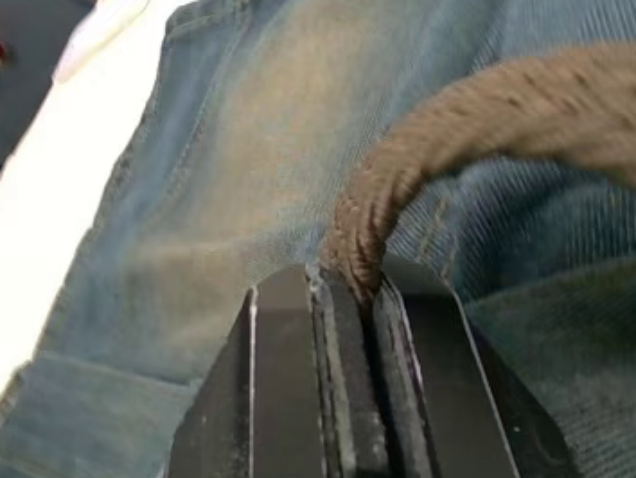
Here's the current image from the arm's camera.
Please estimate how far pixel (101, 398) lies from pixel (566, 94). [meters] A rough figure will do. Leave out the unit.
0.22
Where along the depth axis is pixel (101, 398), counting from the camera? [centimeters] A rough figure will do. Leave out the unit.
25
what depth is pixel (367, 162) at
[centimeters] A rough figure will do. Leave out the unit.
8
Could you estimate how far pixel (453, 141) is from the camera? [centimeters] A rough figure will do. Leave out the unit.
7
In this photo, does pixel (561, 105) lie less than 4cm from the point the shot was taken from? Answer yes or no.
No
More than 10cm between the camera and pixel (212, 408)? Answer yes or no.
No
